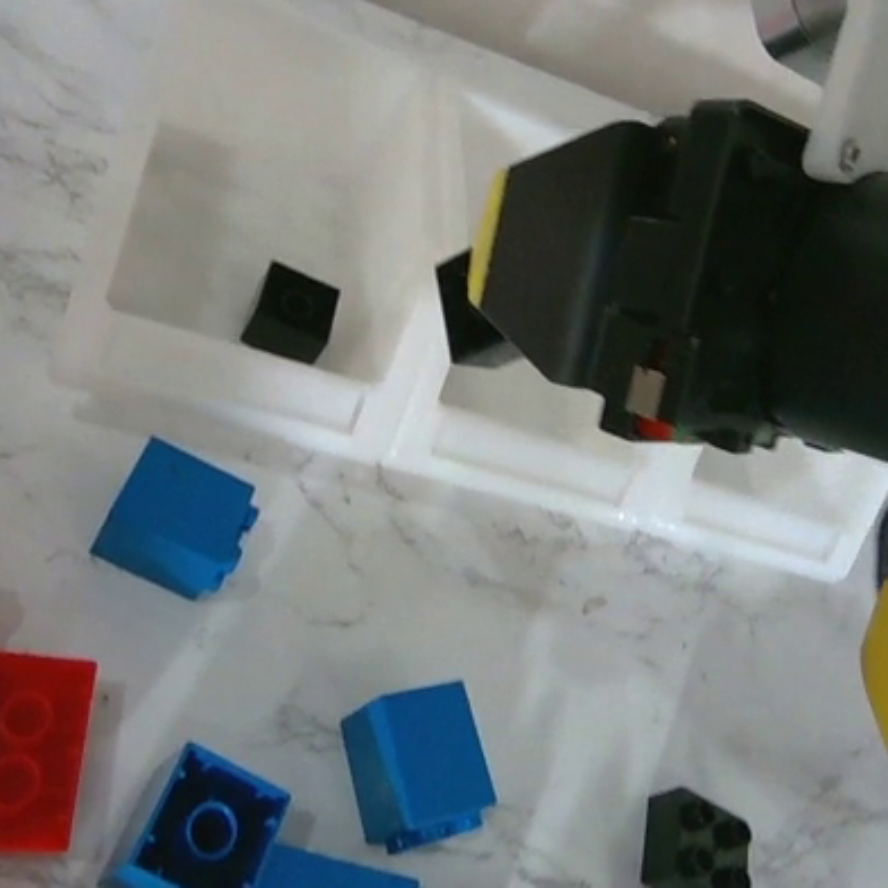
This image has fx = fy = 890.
If the image were rotated 90 degrees clockwise, would the black brick at (692, 843) be below or above the blue brick at (416, 764)? below
Should a rope on the black brick at (692, 843) be pulled leftwards to centre it in the frame? yes
